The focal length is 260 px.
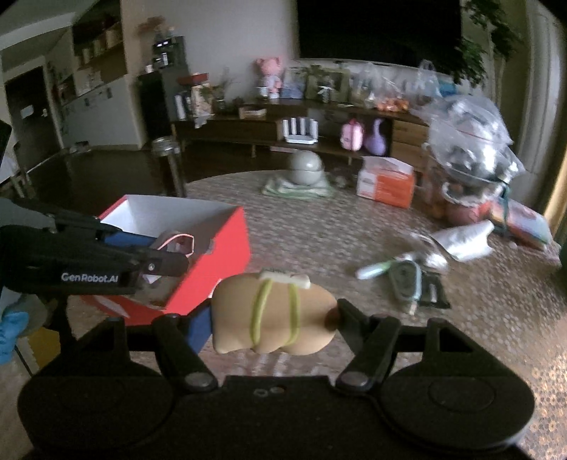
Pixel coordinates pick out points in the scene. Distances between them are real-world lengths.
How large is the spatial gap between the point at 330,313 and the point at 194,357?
0.249ft

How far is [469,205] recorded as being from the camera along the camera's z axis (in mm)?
448

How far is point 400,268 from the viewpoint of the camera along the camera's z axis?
0.398 m

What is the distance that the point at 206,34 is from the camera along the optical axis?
73.93 inches

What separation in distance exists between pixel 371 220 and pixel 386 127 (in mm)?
1330

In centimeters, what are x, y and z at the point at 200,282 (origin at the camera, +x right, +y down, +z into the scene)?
(-9.6, 5.0, 31.7)

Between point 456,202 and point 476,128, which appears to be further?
point 456,202

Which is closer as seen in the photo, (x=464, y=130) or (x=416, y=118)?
(x=464, y=130)

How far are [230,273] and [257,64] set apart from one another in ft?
7.194

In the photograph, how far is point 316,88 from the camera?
5.796 ft

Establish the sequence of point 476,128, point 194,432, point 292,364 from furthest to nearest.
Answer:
1. point 476,128
2. point 292,364
3. point 194,432

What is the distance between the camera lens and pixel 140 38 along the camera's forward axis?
202.7cm

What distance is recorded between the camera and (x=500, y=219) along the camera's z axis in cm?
45.8

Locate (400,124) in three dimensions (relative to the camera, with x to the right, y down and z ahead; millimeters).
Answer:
(764, -738, 1418)

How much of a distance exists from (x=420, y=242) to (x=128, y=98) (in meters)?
3.198

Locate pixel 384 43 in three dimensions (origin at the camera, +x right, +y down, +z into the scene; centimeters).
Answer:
(72.2, -135.5, 131.8)

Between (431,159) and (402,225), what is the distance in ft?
0.564

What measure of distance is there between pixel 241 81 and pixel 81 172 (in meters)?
2.298

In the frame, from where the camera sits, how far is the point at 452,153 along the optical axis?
0.427 metres

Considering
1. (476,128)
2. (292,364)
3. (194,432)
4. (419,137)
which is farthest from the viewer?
(419,137)

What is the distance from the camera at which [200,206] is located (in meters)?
0.433

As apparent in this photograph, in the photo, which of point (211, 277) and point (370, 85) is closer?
point (211, 277)

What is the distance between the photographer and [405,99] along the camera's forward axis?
1461 mm
